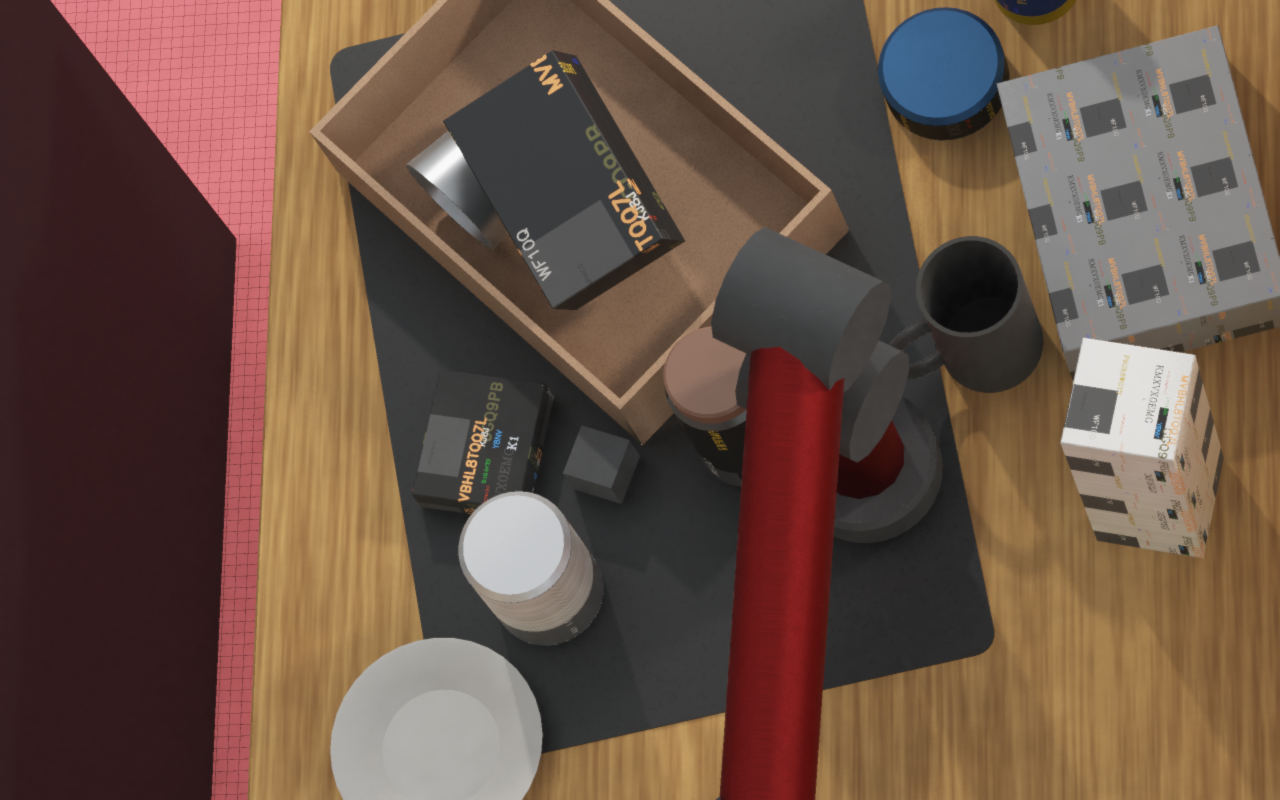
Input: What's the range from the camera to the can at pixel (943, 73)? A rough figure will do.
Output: Approximately 3.3m
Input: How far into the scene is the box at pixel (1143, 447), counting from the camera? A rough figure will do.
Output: Approximately 3.0m
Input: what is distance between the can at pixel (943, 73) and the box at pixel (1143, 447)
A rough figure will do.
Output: Approximately 0.4m
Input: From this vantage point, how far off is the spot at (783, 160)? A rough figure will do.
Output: Approximately 3.2m
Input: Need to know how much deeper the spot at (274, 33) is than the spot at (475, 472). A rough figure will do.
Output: Approximately 0.9m
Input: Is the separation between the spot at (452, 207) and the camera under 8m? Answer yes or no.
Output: Yes
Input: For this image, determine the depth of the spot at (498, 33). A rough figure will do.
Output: Approximately 3.4m
